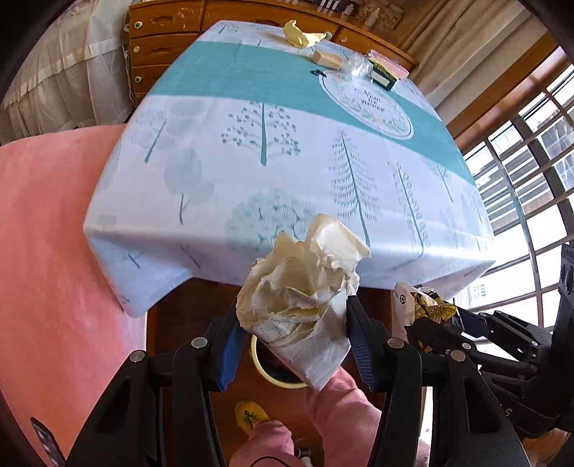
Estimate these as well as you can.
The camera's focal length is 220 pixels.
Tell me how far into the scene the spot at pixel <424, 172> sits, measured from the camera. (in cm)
Somewhere near 29.9cm.

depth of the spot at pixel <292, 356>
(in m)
Roughly 0.095m.

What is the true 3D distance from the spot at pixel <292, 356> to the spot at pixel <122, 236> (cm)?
I get 16.3cm.

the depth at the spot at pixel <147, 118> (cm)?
I'd estimate 17.7cm.

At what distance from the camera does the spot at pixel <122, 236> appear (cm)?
Roughly 14.3cm.

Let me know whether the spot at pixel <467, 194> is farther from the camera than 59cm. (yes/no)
No.

